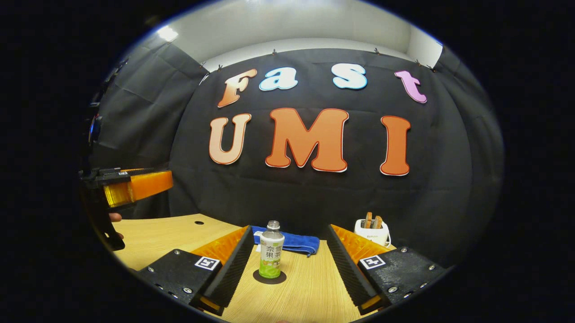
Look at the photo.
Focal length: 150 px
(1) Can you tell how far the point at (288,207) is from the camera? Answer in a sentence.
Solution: From the viewpoint of this photo, the point at (288,207) is 59 centimeters away.
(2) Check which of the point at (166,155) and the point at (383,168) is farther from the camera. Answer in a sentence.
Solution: Of the two, the point at (166,155) and the point at (383,168), the farther is the point at (166,155).
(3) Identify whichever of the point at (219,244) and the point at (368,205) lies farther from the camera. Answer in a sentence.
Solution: Of the pair the point at (219,244) and the point at (368,205), the one farther out is the point at (368,205).
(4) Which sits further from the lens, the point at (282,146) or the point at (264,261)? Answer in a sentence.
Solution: As for the point at (264,261) and the point at (282,146), the farther away is the point at (282,146).
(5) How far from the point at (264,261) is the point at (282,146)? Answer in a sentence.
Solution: The vector from the point at (282,146) to the point at (264,261) has a length of 50 centimeters.
